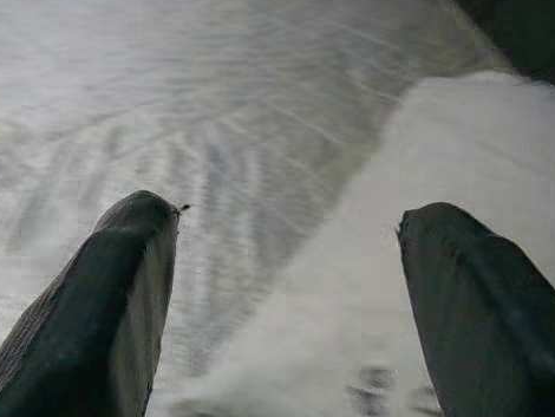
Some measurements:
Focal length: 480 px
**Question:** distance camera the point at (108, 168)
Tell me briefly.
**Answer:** Relative to the camera, the point at (108, 168) sits at a depth of 62.7 cm.

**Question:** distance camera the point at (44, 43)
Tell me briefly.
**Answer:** Relative to the camera, the point at (44, 43) sits at a depth of 86.5 cm.

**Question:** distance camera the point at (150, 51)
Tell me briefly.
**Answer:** Relative to the camera, the point at (150, 51) sits at a depth of 87.5 cm.

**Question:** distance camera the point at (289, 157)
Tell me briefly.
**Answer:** Relative to the camera, the point at (289, 157) sits at a depth of 68.3 cm.

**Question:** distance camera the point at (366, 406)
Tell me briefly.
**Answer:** Relative to the camera, the point at (366, 406) sits at a depth of 31.8 cm.

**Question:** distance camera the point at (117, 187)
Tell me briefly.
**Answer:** Relative to the camera, the point at (117, 187) sits at a depth of 60.3 cm.

